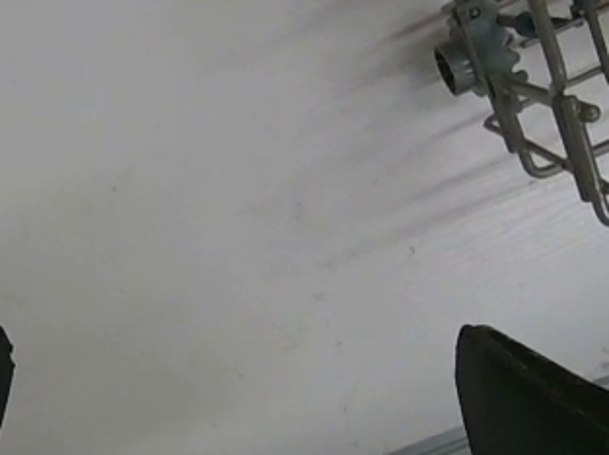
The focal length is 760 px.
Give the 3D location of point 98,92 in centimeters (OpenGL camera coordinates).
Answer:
(-10.2, 6.7, -37.3)

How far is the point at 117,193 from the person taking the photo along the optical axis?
0.389 meters

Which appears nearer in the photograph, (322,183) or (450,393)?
(322,183)

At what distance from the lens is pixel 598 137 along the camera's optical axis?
0.404 m

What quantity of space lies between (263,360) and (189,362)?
0.042m

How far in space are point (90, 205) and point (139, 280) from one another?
48 millimetres

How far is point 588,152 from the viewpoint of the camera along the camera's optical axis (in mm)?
236

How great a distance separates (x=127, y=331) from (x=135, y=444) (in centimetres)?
7.3

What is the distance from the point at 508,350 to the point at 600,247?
0.324m

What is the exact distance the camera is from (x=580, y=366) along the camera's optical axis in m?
0.446

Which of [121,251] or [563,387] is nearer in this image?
[563,387]

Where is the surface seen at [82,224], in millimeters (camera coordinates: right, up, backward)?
(-116, 1, -393)

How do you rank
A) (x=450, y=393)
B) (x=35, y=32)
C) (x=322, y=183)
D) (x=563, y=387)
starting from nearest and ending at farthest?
(x=563, y=387) → (x=35, y=32) → (x=322, y=183) → (x=450, y=393)

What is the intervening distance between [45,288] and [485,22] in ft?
0.845

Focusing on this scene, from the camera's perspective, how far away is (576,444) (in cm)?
9.5

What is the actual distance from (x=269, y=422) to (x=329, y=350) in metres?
0.057

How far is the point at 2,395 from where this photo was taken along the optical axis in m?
0.146

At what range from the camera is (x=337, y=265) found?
1.355 ft

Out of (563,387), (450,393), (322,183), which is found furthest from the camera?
(450,393)

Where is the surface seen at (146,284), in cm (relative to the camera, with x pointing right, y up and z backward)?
(-8.5, -3.1, -40.6)

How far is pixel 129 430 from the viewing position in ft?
1.418

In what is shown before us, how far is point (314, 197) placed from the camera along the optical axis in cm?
40.0
